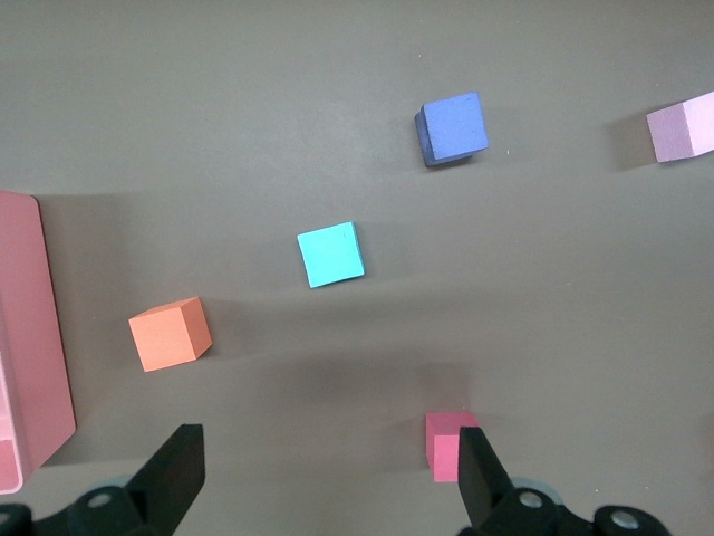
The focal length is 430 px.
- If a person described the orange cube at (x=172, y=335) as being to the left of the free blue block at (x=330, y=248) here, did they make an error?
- no
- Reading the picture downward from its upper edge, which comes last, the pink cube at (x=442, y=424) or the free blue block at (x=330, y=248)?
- the pink cube
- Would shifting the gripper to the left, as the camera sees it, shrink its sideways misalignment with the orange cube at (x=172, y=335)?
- yes
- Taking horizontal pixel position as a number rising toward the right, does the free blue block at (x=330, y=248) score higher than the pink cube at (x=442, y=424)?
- no
